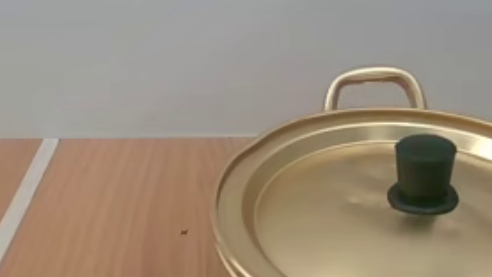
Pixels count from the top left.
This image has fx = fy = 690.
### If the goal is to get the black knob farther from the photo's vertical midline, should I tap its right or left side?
Left.

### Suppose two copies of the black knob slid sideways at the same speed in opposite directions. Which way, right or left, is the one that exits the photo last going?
Left.

